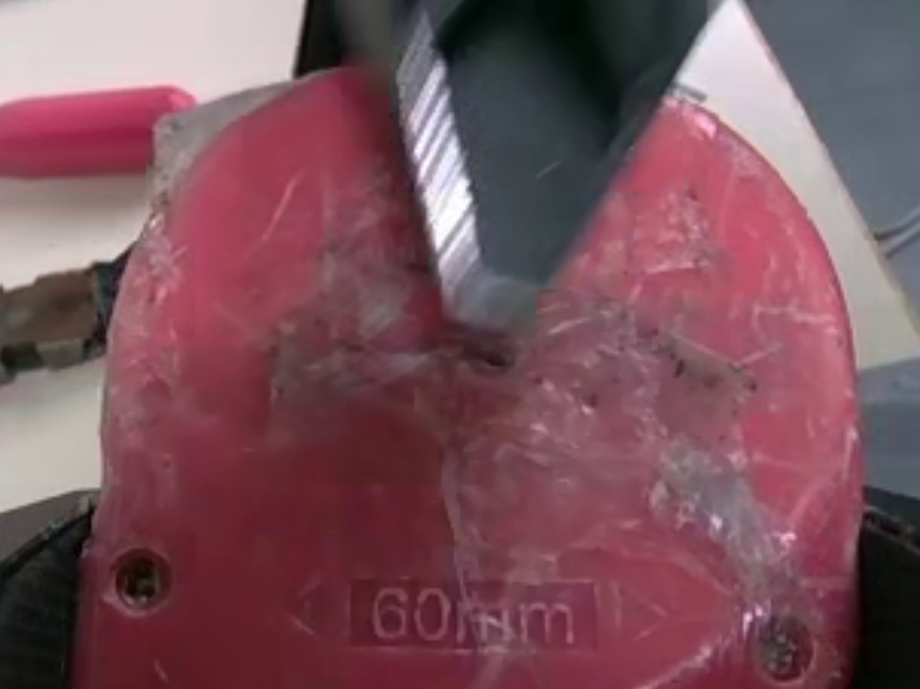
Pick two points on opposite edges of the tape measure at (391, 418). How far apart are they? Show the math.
Actual size ≈ 5.6 cm
Opposite edges: (108, 398), (861, 453)
Apparent size = √((861 − 108)² + (453 − 398)²) = 755 px
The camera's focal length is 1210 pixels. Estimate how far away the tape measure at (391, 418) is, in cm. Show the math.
Depth = focal length × actual size ÷ apparent size = 1210 × 5.6 ÷ 755 = 9.0 cm
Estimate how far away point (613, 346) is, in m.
0.088
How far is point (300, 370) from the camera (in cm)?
8.9
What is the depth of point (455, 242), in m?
0.083
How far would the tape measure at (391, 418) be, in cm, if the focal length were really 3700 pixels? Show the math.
Depth = focal length × actual size ÷ apparent size = 3700 × 5.6 ÷ 755 = 27.4 cm
